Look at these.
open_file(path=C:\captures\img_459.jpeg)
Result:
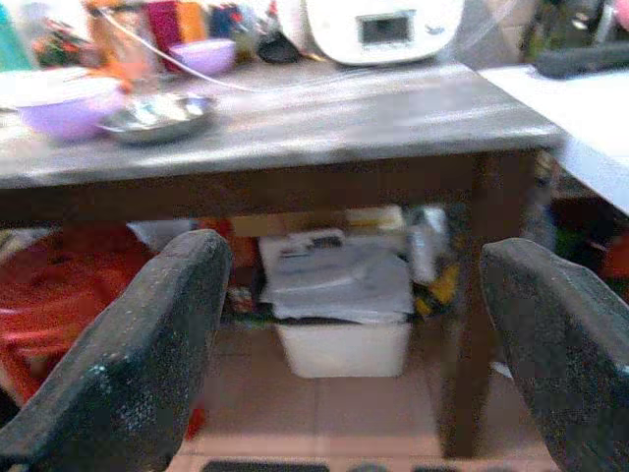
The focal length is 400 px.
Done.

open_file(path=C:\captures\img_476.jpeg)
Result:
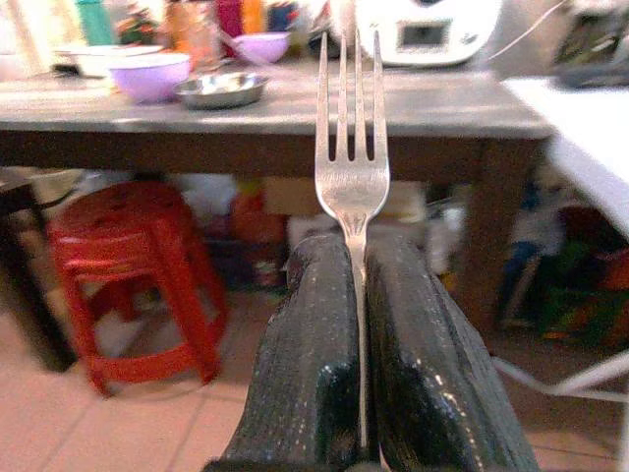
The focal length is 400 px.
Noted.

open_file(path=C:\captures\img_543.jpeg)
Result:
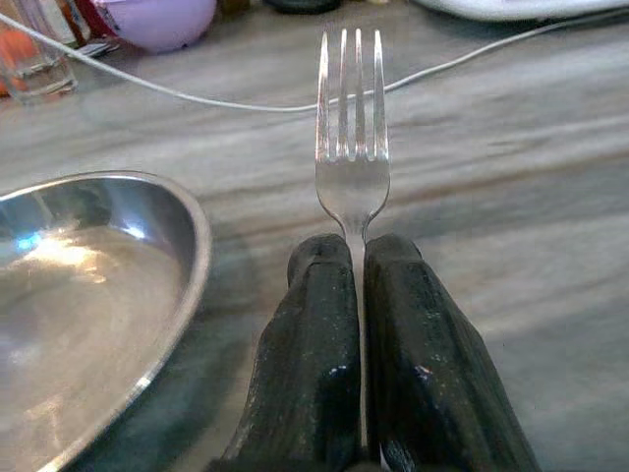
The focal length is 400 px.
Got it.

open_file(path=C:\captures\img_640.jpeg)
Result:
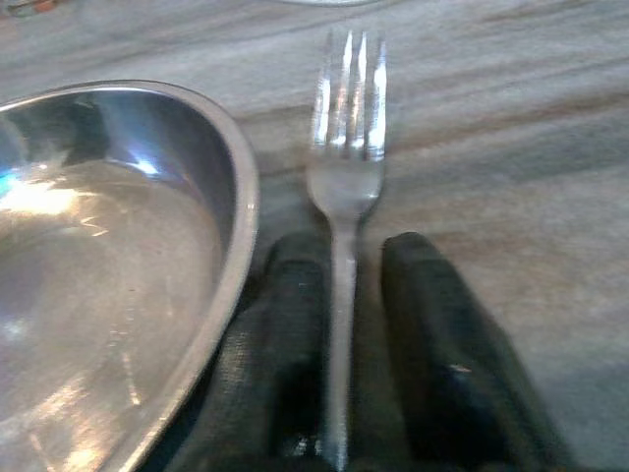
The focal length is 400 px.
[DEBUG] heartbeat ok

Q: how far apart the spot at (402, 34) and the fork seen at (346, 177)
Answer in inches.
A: 3.4 inches
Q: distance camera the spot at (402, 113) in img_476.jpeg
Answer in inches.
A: 21.3 inches
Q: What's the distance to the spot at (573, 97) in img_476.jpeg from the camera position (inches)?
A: 23.7 inches
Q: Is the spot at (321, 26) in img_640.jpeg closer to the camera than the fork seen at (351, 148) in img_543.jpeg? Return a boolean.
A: false
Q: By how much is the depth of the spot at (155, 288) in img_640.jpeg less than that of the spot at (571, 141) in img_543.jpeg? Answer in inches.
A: 3.6 inches
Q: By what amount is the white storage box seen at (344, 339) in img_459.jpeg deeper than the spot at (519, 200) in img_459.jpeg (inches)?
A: 17.7 inches
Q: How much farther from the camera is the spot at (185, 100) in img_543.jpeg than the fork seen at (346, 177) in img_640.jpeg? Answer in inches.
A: 8.1 inches
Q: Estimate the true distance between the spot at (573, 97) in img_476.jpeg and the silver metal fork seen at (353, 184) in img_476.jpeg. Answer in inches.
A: 25.4 inches
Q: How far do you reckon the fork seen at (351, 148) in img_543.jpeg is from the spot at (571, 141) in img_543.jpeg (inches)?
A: 5.3 inches
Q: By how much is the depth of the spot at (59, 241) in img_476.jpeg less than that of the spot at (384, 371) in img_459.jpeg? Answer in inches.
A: 5.9 inches
